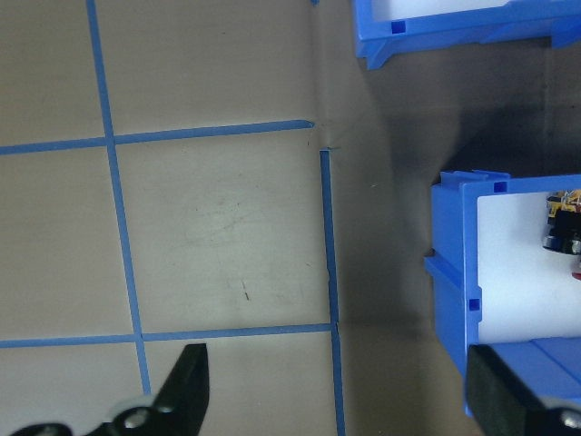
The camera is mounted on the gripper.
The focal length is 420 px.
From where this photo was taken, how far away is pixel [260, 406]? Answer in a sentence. I'd estimate 0.523 meters.
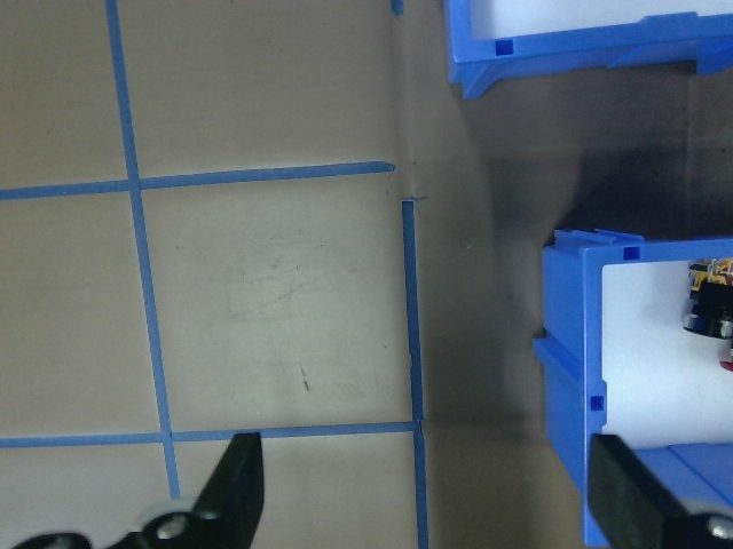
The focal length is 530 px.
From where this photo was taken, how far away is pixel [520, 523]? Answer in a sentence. I'd estimate 0.504 meters.
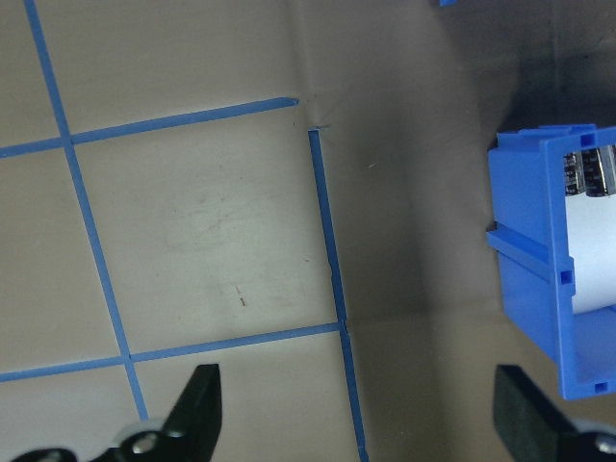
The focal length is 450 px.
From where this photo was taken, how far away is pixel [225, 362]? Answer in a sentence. I'd estimate 0.491 meters.
